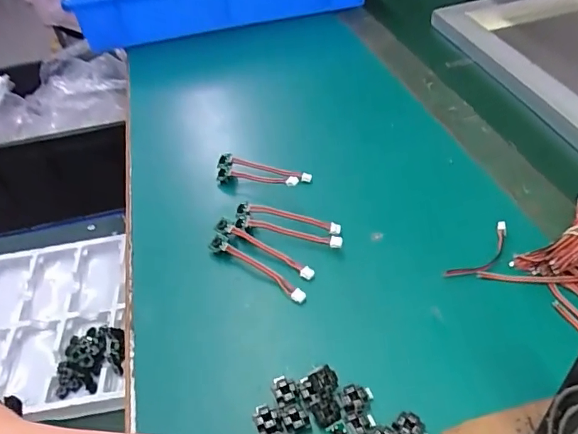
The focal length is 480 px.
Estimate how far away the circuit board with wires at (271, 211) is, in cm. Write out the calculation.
Edge pixels: (237, 207), (341, 228)
Actual size ≈ 8.3 cm
Size in pixels = sqrt((341 - 237)^2 + (228 - 207)^2) = 106 px
Depth = focal length * actual size / size in pixels = 480 * 8.3 / 106 = 37.6 cm
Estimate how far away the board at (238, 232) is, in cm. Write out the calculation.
Edge pixels: (218, 222), (314, 276)
Actual size ≈ 8.3 cm
Size in pixels = sqrt((314 - 218)^2 + (276 - 222)^2) = 110 px
Depth = focal length * actual size / size in pixels = 480 * 8.3 / 110 = 36.2 cm
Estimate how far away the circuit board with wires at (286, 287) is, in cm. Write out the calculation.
Edge pixels: (212, 240), (306, 298)
Actual size ≈ 8.0 cm
Size in pixels = sqrt((306 - 212)^2 + (298 - 240)^2) = 110 px
Depth = focal length * actual size / size in pixels = 480 * 8.0 / 110 = 34.9 cm
